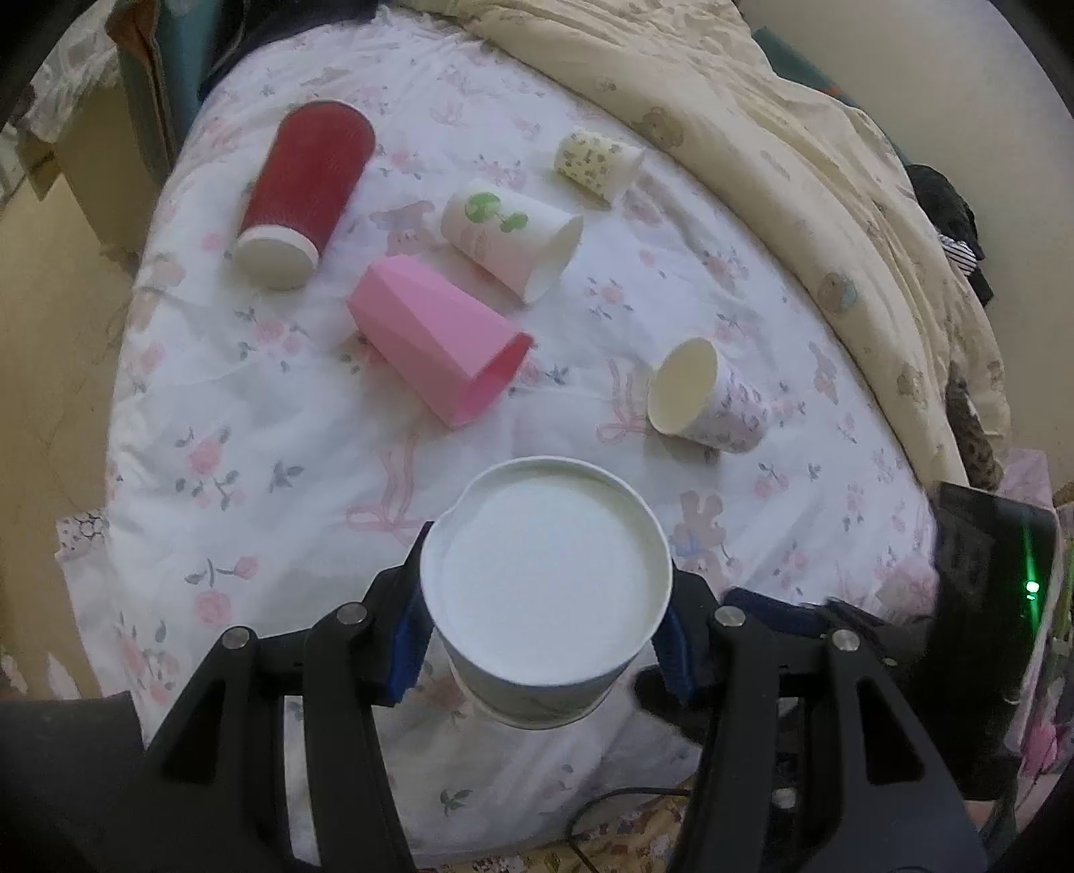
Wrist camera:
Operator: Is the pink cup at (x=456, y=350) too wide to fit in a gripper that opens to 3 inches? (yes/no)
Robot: no
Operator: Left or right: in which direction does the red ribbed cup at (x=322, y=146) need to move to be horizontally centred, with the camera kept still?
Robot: right
